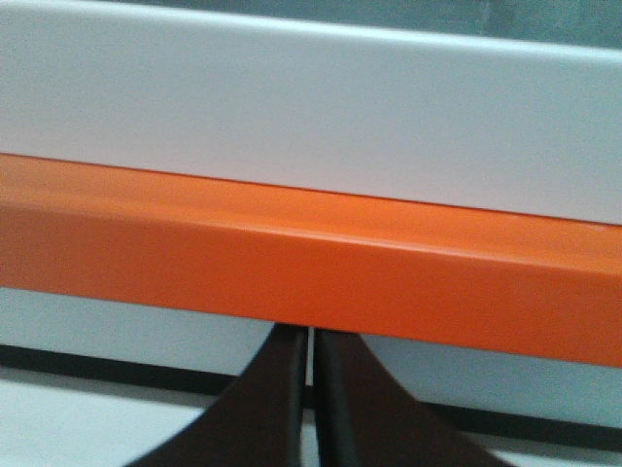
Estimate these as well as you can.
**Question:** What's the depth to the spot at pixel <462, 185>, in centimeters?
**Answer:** 10.7

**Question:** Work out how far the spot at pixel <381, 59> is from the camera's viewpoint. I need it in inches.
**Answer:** 3.8

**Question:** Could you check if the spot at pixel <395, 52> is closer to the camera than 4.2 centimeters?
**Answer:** No.

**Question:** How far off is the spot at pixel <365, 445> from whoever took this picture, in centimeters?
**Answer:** 6.5

